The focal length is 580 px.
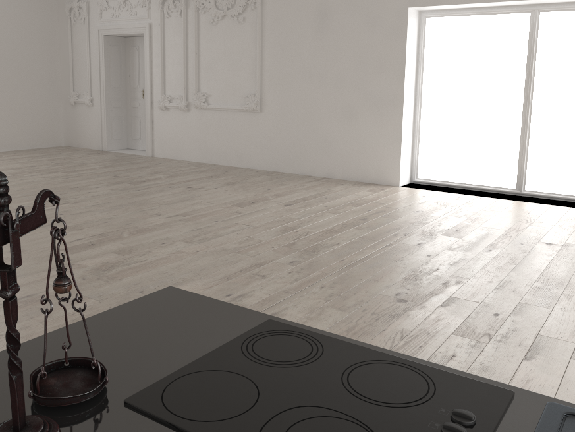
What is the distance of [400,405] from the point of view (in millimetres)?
1188

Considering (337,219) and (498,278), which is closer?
(498,278)

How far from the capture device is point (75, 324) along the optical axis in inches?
60.4

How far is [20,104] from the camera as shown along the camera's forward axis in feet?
39.5

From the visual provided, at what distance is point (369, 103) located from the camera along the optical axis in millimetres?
8758

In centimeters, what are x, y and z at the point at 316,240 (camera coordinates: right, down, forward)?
(28, 23, 572)

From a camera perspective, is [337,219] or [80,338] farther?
[337,219]

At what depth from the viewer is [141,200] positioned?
290 inches

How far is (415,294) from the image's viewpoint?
4.34m

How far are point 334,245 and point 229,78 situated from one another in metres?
5.53

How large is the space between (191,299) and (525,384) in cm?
213

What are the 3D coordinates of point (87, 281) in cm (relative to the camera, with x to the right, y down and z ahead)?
(-152, 50, 443)

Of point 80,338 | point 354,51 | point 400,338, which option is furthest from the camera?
point 354,51

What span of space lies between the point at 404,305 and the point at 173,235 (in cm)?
258

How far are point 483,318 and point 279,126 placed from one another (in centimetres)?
635

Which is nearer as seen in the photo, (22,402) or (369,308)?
(22,402)

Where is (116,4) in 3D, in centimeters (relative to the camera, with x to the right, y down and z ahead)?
(-343, -424, 1135)

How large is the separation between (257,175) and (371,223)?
3.47 m

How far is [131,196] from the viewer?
759 cm

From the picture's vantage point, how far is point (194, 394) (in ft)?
3.95

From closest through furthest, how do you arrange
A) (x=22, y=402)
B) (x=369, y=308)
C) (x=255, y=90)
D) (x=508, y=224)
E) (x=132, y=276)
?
(x=22, y=402) < (x=369, y=308) < (x=132, y=276) < (x=508, y=224) < (x=255, y=90)

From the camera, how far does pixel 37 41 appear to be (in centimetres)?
1212

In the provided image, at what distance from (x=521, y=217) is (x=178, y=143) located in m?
6.56
